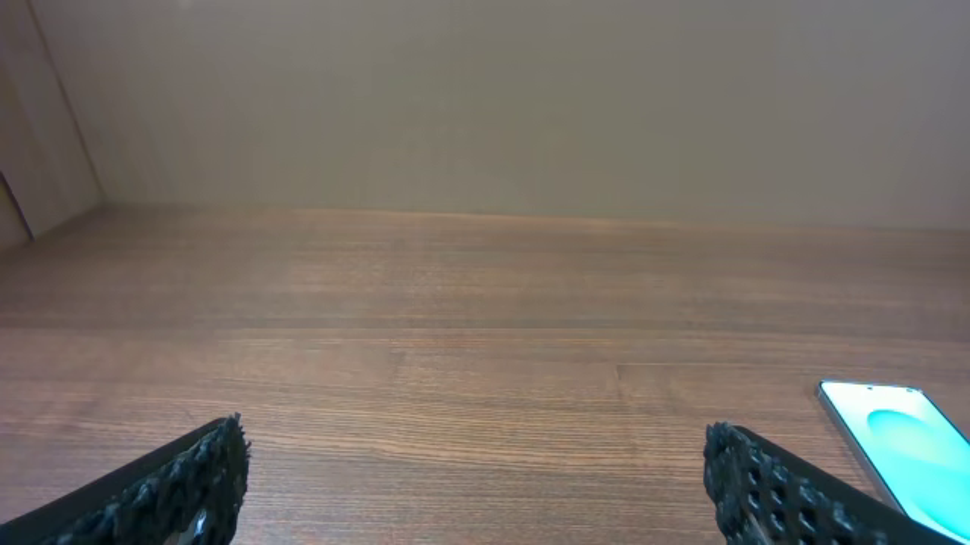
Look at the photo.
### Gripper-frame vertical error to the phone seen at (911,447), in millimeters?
Go 160 millimeters down.

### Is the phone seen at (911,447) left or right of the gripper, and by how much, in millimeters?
Probably 268 millimeters right.

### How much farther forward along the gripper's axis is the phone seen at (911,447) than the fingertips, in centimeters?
The phone seen at (911,447): 15.6 centimeters.

